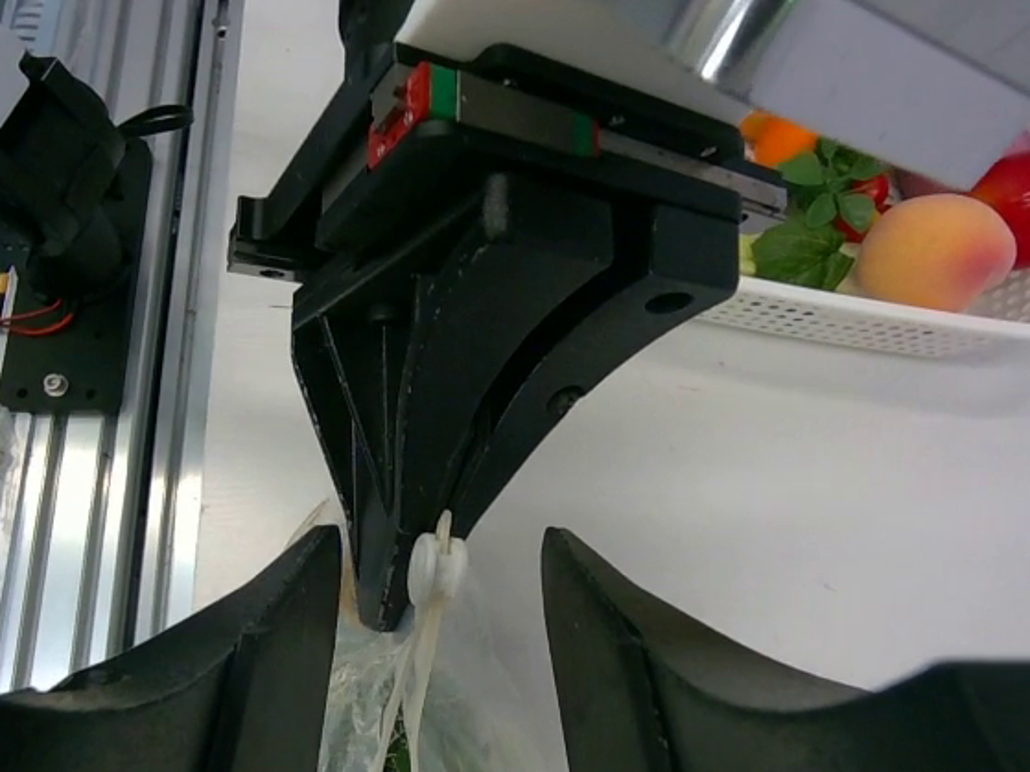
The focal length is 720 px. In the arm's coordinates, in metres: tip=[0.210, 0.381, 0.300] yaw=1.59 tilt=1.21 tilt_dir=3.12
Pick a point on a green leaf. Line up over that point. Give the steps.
Green leaf: pixel (855, 207)
Spot straight below the gripper: (431, 559)
Offset right in the image ~ 0.293 m
Offset up in the image ~ 0.272 m
Image right, in the arm's axes = (cos(yaw), sin(yaw)) = (cos(1.59), sin(1.59)) = (-0.019, 1.000)
Image up, in the arm's axes = (-sin(yaw), cos(yaw)) = (-1.000, -0.019)
Move = offset right * image right + offset up * image up = 0.293 * (-0.019, 1.000) + 0.272 * (-1.000, -0.019) = (-0.278, 0.288) m
Goal = tip + move = (0.210, 0.381) + (-0.278, 0.288) = (-0.068, 0.669) m
Distance to move = sqrt((-0.278)**2 + 0.288**2) = 0.400 m
Lined up already (within 0.02 m)? 0.400 >= 0.02, so no
